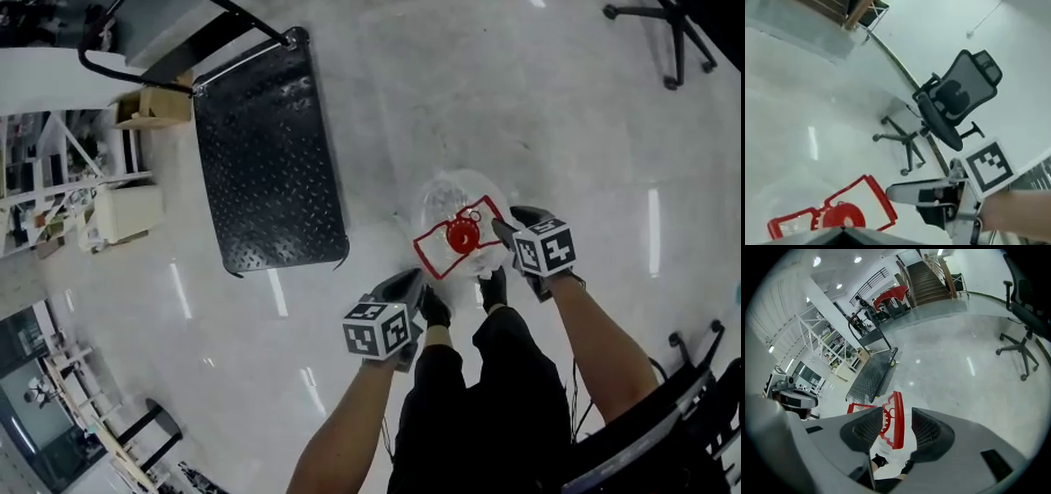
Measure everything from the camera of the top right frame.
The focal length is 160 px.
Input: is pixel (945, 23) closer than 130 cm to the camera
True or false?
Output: False
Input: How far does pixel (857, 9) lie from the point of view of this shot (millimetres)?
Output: It's roughly 2440 mm from the lens.
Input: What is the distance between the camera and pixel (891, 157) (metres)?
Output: I'd estimate 1.423 m.
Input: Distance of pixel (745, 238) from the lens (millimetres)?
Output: Looks like 307 mm.
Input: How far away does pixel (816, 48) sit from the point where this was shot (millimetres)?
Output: Looks like 1132 mm.
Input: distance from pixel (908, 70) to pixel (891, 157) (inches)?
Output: approx 88.1 in
